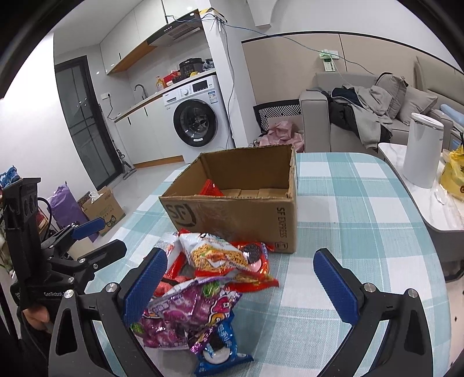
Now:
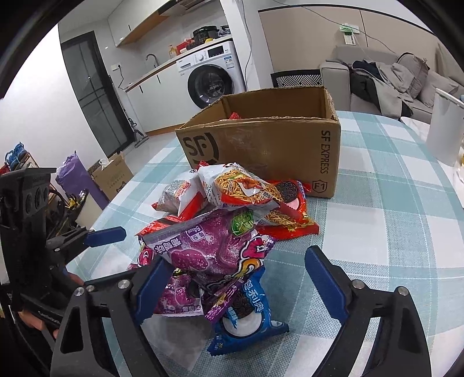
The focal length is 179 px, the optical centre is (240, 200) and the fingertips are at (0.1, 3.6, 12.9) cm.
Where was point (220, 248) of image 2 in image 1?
[195, 308]
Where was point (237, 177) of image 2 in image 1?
[207, 254]
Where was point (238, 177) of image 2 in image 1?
[207, 254]
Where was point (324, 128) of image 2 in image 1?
[279, 205]
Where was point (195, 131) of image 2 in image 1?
[175, 201]
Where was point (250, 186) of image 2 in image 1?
[217, 259]
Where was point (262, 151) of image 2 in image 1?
[231, 221]
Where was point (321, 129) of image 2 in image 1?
[276, 207]
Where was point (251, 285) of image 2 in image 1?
[222, 328]
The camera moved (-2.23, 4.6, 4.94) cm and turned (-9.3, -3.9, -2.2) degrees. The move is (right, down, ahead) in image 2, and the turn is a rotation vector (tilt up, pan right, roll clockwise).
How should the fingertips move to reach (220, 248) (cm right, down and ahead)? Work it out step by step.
Same point in image 1: (195, 308)
Lens distortion: too large to triangulate
Estimated depth ~ 11.3 cm
Right of the camera ~ -1.3 cm
Down from the camera ~ 3.2 cm
Offset = (right, down, depth) - fingertips = (-1.3, 3.2, 11.3) - (0.1, 3.6, 12.9) = (-1.4, -0.4, -1.6) cm
Between the fingers? yes
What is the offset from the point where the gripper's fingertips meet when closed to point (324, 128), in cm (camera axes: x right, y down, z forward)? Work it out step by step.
Same point in image 1: (279, 205)
Lens distortion: too large to triangulate
Estimated depth ~ 15.1 cm
Right of the camera ~ 8.2 cm
Down from the camera ~ -7.1 cm
Offset = (right, down, depth) - fingertips = (8.2, -7.1, 15.1) - (0.1, 3.6, 12.9) = (8.1, -10.7, 2.2) cm
Between the fingers? no
